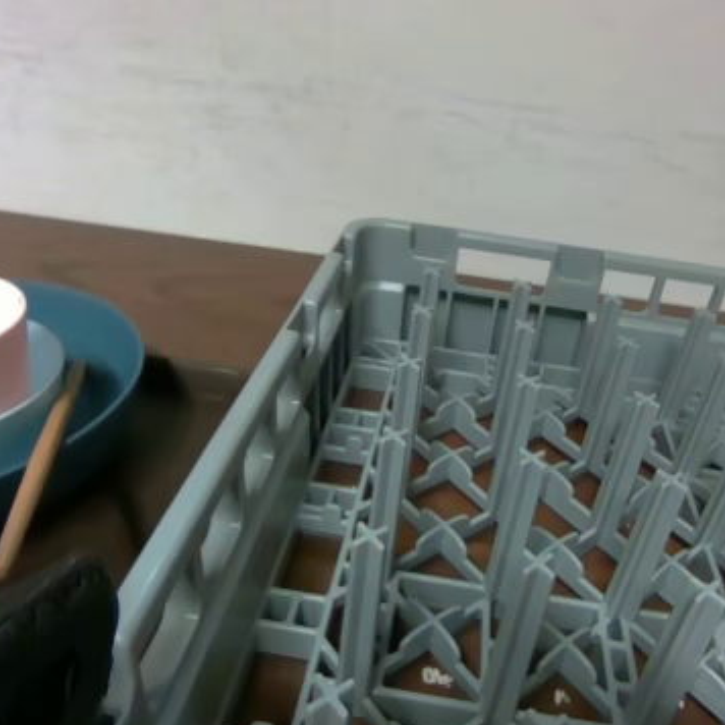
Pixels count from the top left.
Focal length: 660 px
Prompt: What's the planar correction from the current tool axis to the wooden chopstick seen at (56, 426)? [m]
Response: 0.162 metres to the left, then 0.072 metres down

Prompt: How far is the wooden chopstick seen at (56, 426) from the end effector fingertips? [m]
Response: around 0.248 metres

